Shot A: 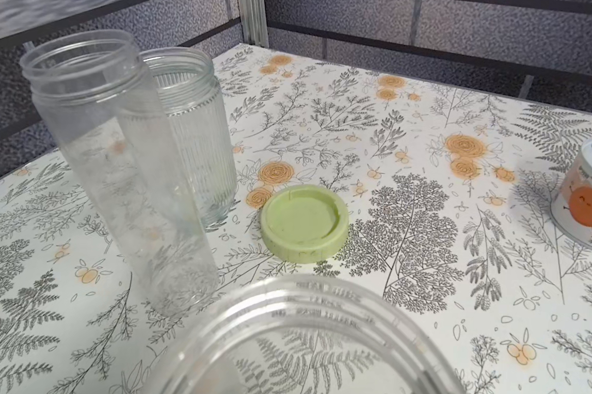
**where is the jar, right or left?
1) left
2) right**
1

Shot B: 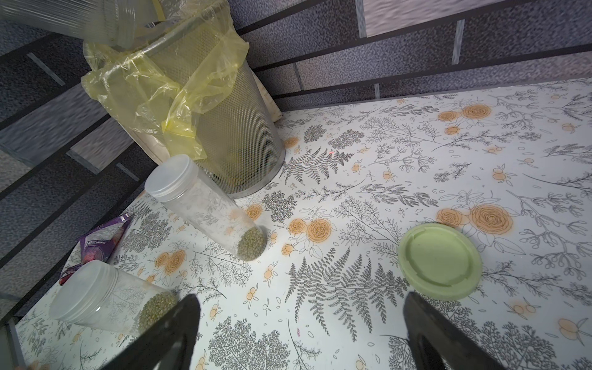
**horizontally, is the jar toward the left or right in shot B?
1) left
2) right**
1

